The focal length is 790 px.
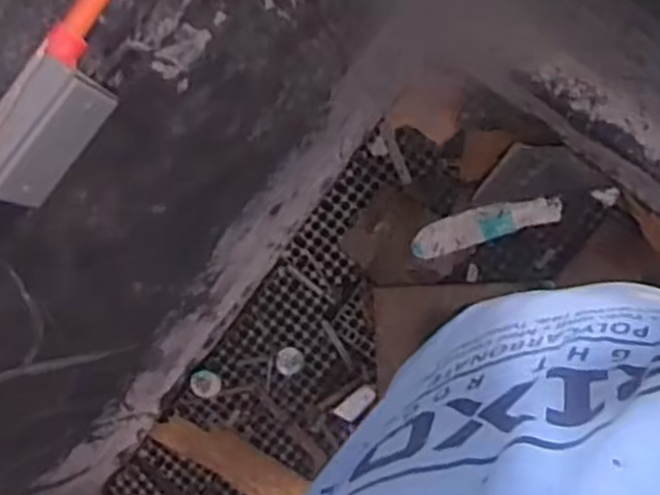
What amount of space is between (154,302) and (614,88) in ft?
2.632

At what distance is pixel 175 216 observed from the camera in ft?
3.615

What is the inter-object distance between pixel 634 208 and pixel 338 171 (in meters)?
0.575

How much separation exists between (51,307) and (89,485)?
72.1cm

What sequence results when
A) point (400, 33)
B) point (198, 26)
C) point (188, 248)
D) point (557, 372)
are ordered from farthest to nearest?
1. point (400, 33)
2. point (188, 248)
3. point (198, 26)
4. point (557, 372)

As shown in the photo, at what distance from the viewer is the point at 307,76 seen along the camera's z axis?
116.6 centimetres

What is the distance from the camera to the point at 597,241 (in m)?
1.516

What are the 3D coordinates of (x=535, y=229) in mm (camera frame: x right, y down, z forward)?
(401, -35, 1533)

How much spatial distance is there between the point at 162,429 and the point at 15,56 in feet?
3.838

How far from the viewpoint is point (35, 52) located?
2.047 ft

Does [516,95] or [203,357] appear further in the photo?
[203,357]

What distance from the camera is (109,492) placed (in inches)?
63.83

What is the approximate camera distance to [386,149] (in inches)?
63.10

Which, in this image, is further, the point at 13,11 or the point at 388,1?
the point at 388,1

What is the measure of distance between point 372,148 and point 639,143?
539 mm

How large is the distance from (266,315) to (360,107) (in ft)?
1.550

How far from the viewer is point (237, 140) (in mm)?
1106

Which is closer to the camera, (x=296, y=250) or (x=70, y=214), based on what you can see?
(x=70, y=214)

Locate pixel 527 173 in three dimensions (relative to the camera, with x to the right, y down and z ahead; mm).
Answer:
(383, -142, 1522)

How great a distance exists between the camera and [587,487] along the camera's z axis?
0.263 metres

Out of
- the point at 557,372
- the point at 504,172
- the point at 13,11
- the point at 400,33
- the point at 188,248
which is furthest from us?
the point at 504,172

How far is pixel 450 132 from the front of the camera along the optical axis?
158.1 cm

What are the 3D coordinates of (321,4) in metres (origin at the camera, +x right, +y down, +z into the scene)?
(-0.009, -0.309, 1.039)
